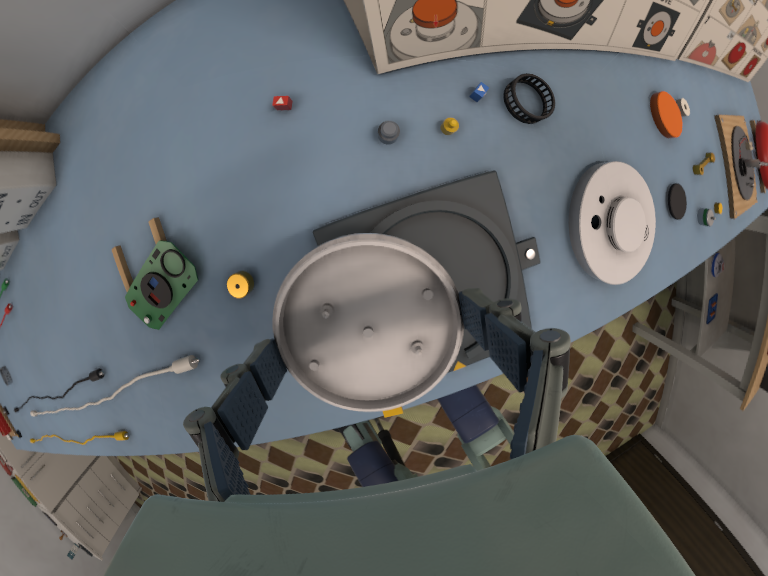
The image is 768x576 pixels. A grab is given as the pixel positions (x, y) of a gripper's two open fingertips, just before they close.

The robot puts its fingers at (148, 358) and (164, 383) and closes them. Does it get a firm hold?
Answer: Yes

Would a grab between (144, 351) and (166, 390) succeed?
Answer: Yes

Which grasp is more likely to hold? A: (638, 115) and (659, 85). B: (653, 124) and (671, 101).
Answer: B

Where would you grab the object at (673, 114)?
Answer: [[653, 84], [673, 146]]

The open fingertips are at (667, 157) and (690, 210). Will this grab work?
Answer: No

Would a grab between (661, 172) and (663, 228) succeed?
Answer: No

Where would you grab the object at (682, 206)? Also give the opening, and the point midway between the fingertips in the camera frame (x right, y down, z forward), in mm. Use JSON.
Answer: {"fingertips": [[673, 174], [674, 227]], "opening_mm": 65, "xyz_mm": [350, -105, 223]}

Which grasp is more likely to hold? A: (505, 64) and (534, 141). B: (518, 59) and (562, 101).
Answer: A

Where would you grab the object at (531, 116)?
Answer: [[504, 71], [547, 131]]

